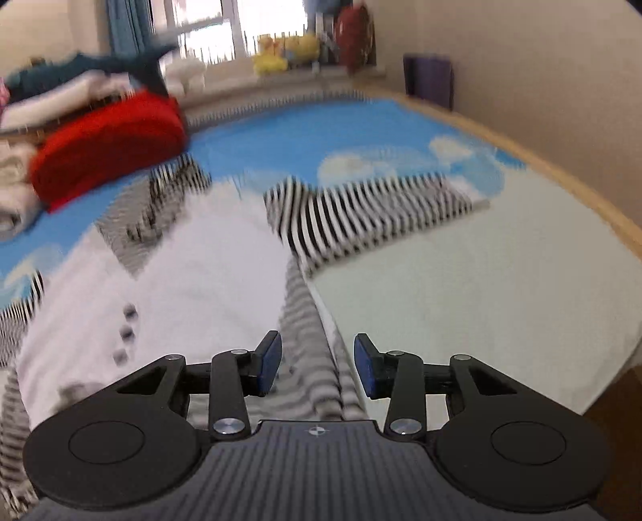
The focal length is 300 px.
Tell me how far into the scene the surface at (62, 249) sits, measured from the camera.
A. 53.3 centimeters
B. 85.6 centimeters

A

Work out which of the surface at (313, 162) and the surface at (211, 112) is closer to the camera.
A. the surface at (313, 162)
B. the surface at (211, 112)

A

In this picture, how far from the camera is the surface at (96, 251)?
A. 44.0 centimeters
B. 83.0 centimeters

A

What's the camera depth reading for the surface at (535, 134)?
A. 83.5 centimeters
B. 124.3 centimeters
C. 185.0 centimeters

A

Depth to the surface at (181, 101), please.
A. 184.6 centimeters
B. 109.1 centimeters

B

